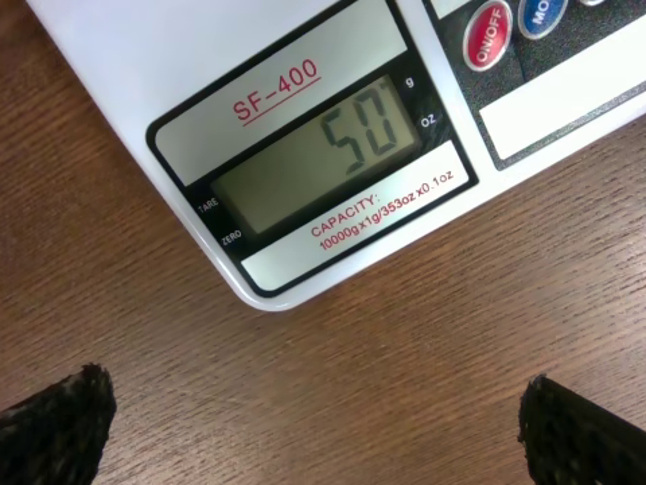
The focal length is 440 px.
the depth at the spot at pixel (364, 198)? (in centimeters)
The z-distance from the camera to the spot at pixel (364, 198) is 11.6 cm.
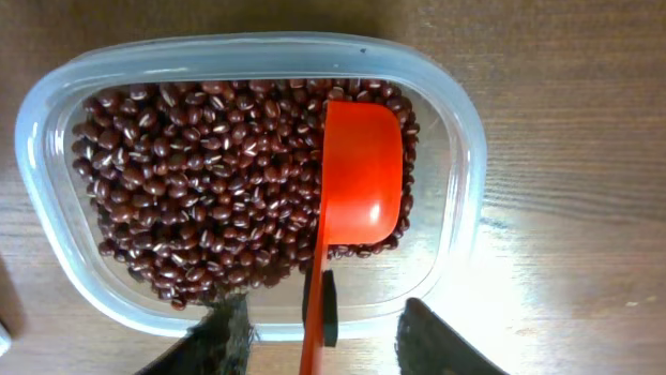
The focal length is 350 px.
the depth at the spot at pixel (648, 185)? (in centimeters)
The z-distance from the camera to the spot at pixel (648, 185) is 20.0 cm.
